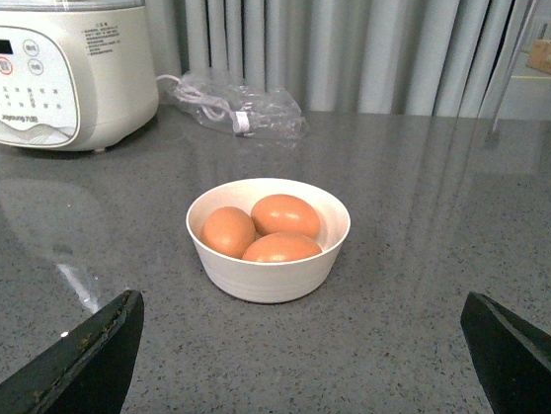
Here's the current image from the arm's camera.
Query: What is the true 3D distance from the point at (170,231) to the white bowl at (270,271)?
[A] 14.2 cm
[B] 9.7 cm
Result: A
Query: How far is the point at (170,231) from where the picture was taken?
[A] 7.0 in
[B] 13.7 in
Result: B
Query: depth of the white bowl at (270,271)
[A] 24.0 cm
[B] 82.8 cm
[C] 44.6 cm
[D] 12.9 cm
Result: A
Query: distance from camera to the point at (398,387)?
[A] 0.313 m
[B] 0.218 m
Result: B
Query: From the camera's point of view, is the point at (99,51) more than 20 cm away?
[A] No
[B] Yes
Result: B
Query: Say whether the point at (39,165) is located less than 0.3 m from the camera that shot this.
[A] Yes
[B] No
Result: B
